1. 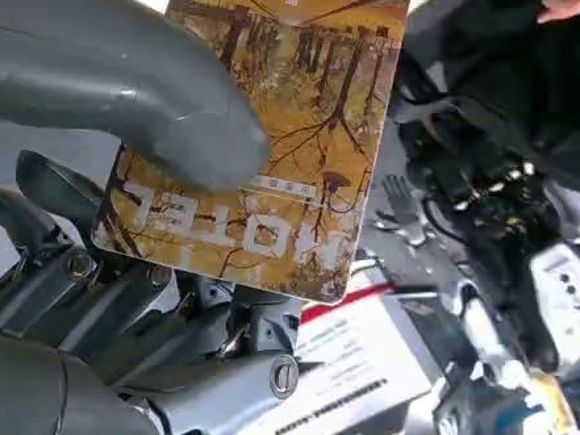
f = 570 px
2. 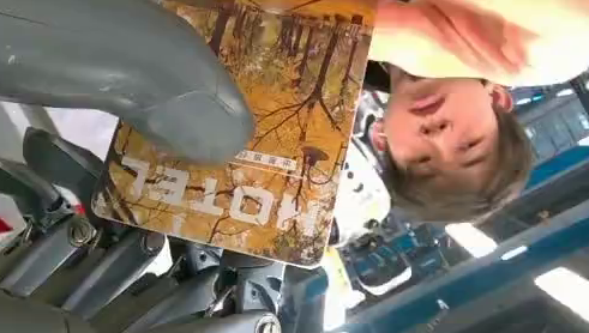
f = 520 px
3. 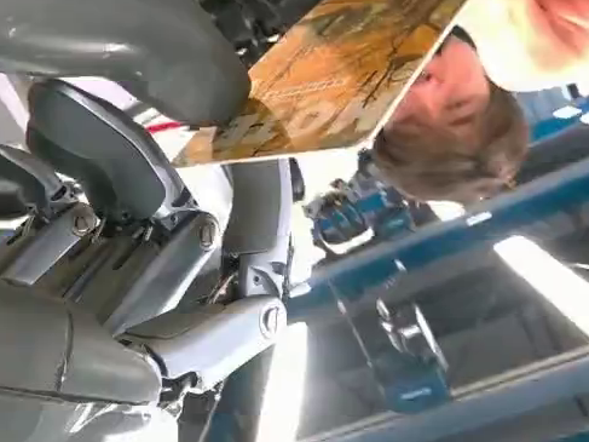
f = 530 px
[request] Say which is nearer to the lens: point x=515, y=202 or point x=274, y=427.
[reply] point x=274, y=427
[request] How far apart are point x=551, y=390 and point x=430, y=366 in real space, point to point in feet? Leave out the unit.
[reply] 1.7
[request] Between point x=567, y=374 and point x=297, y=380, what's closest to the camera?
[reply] point x=567, y=374
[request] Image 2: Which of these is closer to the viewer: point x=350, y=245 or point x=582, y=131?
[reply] point x=350, y=245
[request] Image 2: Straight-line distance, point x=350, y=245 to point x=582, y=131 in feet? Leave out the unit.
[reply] 13.5
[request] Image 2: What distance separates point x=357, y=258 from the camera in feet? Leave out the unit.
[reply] 7.2
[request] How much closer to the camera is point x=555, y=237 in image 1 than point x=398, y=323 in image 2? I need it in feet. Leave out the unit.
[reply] 7.0
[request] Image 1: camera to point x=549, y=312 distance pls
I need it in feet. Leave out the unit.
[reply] 6.1
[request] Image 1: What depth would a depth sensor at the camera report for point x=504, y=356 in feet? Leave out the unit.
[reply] 6.0
